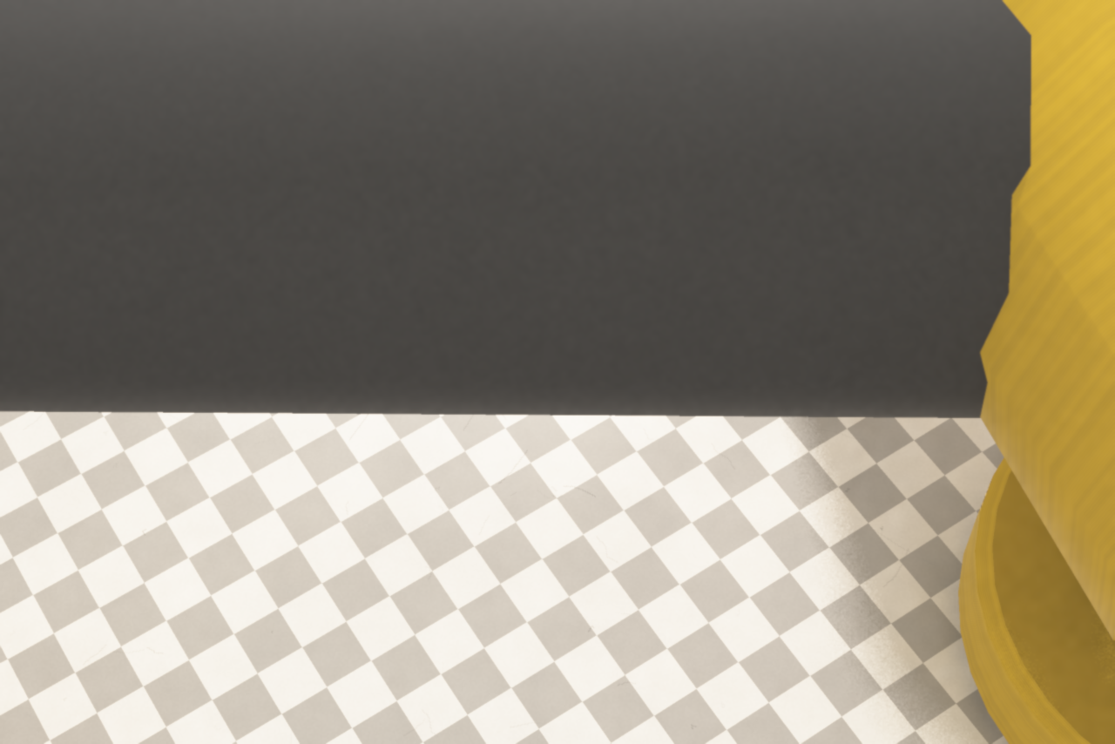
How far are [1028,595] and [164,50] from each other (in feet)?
0.98

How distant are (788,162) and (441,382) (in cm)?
6.7

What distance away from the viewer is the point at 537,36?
0.27 m

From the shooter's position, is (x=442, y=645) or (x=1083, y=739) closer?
(x=1083, y=739)

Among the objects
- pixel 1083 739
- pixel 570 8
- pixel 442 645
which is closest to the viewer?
pixel 570 8

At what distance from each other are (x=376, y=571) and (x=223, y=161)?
27.4cm

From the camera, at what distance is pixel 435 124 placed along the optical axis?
0.27 metres

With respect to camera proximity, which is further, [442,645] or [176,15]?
[442,645]

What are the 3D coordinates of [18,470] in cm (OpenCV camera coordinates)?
(-16.4, 3.0, 54.9)

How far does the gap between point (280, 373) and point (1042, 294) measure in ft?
0.39

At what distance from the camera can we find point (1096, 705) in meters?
0.47

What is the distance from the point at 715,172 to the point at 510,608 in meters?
0.28

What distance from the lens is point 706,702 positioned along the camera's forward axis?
1.659 feet

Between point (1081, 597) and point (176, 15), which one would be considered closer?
point (176, 15)

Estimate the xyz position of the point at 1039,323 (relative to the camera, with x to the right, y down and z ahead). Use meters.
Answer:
(0.067, -0.007, 0.251)

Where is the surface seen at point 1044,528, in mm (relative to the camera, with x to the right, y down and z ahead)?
(133, 43, 493)

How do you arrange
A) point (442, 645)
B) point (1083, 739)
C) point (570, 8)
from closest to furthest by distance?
point (570, 8)
point (1083, 739)
point (442, 645)

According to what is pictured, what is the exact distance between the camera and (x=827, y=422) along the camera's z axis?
552 mm

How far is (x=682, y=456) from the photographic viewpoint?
1.795 ft

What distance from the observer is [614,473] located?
54.4 centimetres

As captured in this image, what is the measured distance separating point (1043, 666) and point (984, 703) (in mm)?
32

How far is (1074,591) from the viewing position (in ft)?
1.58

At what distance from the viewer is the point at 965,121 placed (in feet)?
0.83
